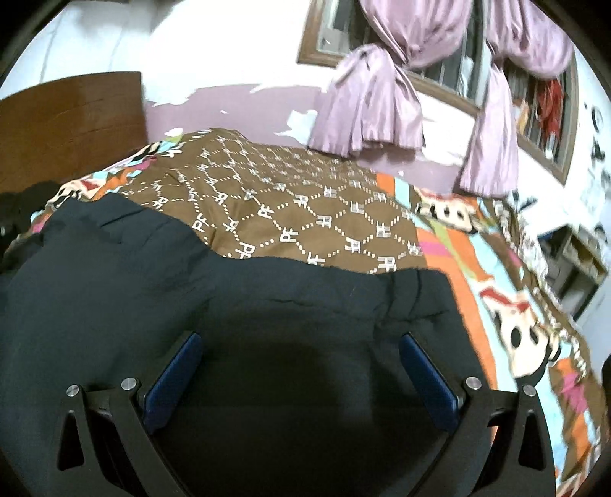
1. Need depth of the spot at pixel [476, 190] from the camera. (in millimeters) Format: JSON
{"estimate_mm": 848}
2. how far between the spot at pixel [390, 79] and the spot at pixel [477, 178]
(in millimeters) Format: JSON
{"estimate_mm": 598}
3. Okay, the spot at pixel [345, 265] versus the spot at pixel [159, 399]: which one's closer to the camera? Format: JSON
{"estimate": "spot at pixel [159, 399]"}
4. For this image, is the camera closer to the spot at pixel [472, 303] or not, when compared with the spot at pixel [390, 79]? Format: JSON
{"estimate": true}
5. Estimate the real-world distance between the spot at pixel [472, 303] and the spot at pixel [159, 399]. (in millimeters) Format: JSON
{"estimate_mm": 352}
